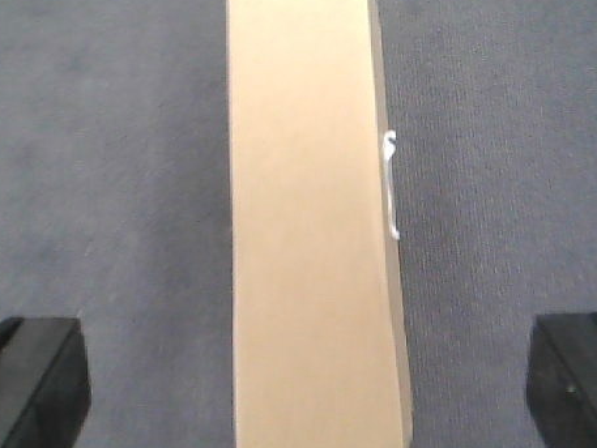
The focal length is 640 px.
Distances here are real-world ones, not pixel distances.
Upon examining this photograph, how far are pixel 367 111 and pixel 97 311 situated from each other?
0.737ft

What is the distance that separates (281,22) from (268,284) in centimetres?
9.1

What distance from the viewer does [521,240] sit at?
34.8 centimetres

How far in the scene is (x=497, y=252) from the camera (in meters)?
0.348

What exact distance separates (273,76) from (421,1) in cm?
19.4

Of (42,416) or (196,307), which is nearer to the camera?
(42,416)

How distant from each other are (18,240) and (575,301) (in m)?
0.308

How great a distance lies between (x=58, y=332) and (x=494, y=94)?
30.9cm

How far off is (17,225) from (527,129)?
0.968 feet

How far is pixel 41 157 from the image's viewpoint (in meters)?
0.384

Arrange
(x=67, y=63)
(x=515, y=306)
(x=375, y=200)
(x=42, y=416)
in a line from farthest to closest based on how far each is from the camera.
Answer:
(x=67, y=63) > (x=515, y=306) > (x=375, y=200) > (x=42, y=416)

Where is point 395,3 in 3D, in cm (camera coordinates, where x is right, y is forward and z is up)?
(5.7, 37.4, 13.0)

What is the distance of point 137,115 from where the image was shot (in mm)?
381

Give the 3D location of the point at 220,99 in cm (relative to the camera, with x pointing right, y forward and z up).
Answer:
(-4.6, 37.6, 7.3)

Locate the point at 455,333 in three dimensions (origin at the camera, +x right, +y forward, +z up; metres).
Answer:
(0.082, 0.344, -0.057)

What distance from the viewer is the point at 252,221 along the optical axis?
0.666ft

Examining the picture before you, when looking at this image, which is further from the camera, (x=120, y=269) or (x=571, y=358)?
(x=120, y=269)

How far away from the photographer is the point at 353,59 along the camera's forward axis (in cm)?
21.4

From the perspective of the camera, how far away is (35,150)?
1.264 ft

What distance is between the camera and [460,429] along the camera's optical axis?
0.335 m

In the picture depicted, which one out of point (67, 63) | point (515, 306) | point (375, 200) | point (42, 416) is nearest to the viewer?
point (42, 416)

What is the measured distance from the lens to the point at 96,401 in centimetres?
36.1

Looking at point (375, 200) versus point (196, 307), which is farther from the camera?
point (196, 307)
